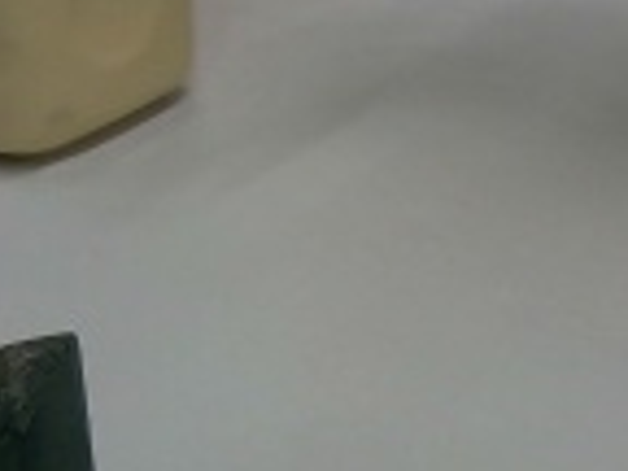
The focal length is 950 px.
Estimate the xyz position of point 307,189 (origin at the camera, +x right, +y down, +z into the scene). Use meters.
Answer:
(-0.001, -0.013, 0.287)

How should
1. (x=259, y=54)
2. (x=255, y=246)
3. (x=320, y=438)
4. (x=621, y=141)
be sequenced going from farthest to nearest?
1. (x=259, y=54)
2. (x=621, y=141)
3. (x=255, y=246)
4. (x=320, y=438)

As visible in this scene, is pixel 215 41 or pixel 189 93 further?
pixel 215 41

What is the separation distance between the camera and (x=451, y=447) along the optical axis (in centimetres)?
20.7

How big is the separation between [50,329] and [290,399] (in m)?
0.061

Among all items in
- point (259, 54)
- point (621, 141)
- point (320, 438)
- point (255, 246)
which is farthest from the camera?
point (259, 54)

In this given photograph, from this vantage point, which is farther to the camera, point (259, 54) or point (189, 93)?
point (259, 54)

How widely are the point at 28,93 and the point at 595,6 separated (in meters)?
0.242

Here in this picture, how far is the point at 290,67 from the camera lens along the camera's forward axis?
349 mm

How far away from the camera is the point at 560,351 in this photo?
0.761ft

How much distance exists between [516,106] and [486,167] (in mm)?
43

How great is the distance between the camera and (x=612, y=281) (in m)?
0.255

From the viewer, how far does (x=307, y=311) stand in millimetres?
243

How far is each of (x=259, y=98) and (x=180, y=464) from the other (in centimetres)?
15.9

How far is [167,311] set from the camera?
0.243 m

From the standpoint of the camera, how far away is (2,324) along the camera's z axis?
239mm

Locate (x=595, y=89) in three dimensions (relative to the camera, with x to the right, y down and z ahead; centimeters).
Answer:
(10.3, -5.4, 34.3)

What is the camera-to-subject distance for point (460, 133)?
0.316 metres

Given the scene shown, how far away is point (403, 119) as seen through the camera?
0.322 meters

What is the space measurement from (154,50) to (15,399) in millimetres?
234

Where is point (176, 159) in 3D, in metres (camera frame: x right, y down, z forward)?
(-0.040, -0.022, 0.300)

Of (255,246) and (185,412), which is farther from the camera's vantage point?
(255,246)

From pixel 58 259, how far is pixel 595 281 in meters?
0.143
